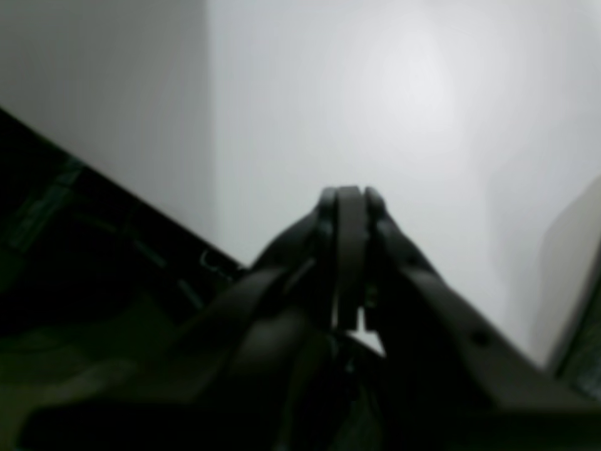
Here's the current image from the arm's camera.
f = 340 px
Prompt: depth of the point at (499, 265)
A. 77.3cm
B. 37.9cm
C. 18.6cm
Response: C. 18.6cm

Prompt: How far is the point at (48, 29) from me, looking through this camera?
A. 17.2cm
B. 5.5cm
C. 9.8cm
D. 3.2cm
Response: A. 17.2cm

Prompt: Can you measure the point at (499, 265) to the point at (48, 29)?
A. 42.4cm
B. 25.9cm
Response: B. 25.9cm

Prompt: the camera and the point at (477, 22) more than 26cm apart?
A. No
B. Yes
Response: A. No

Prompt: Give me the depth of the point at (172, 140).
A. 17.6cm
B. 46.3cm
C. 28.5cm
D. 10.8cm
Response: A. 17.6cm

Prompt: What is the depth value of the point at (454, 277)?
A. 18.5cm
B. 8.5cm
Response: A. 18.5cm

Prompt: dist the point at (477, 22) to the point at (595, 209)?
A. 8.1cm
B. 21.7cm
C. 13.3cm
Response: C. 13.3cm

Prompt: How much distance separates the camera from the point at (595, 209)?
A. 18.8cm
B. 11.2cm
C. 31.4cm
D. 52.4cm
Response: A. 18.8cm

